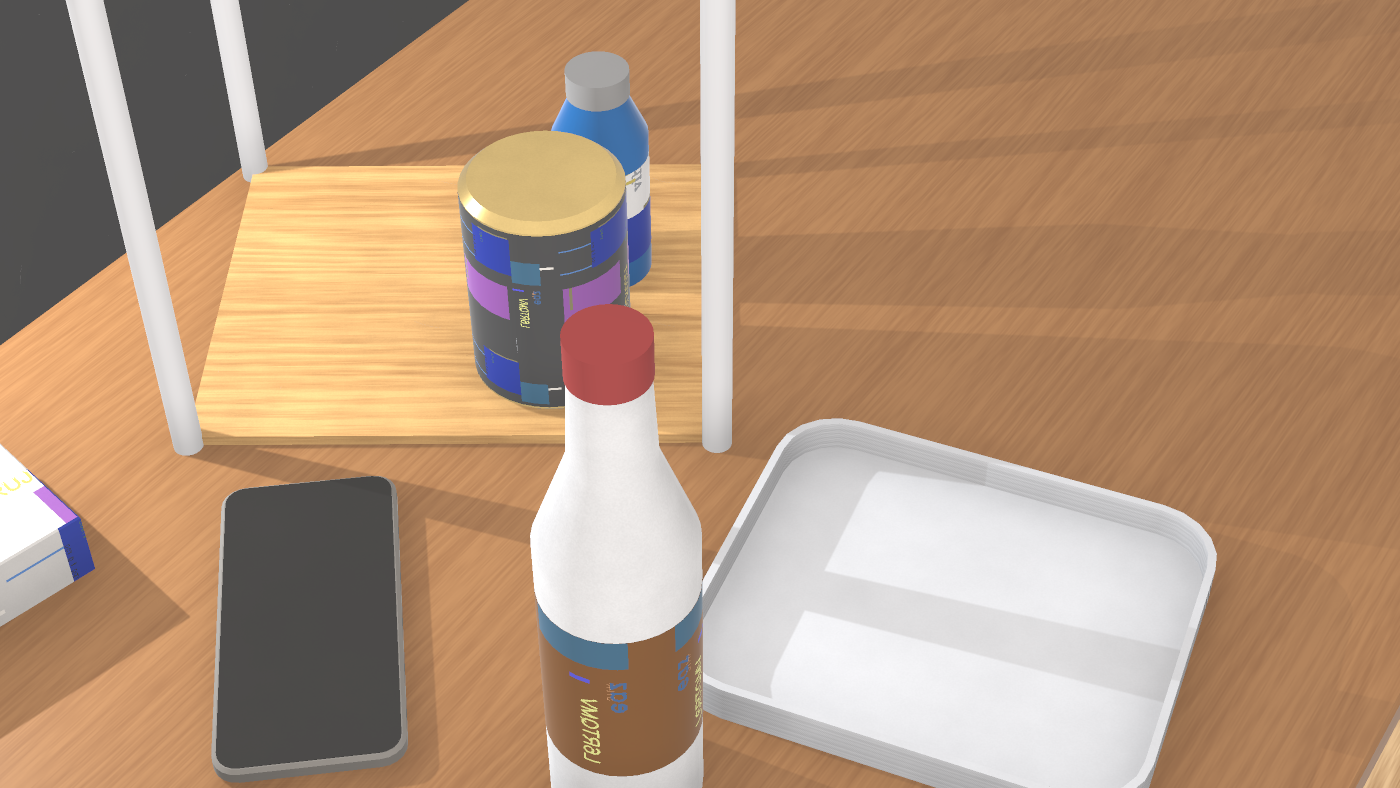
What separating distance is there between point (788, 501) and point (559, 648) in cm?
21.6

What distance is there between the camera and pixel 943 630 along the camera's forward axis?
2.905 ft

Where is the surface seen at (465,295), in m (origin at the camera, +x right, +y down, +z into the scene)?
(-0.115, -0.048, 1.042)

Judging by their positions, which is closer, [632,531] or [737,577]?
[632,531]

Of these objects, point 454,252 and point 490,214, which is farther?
point 454,252

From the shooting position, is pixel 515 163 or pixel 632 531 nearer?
pixel 632 531

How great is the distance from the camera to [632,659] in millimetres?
741

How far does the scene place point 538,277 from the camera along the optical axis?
0.923 metres

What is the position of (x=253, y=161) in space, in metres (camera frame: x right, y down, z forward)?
(-0.233, -0.122, 1.110)

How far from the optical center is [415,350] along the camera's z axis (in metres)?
1.012

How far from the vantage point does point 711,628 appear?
0.887 m

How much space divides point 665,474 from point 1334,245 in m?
0.501

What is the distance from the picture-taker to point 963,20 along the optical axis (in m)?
1.229

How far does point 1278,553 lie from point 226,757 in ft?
1.481

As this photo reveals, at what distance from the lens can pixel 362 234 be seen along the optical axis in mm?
1078

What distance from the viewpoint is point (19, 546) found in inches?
34.71

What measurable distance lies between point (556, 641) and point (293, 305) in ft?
1.150
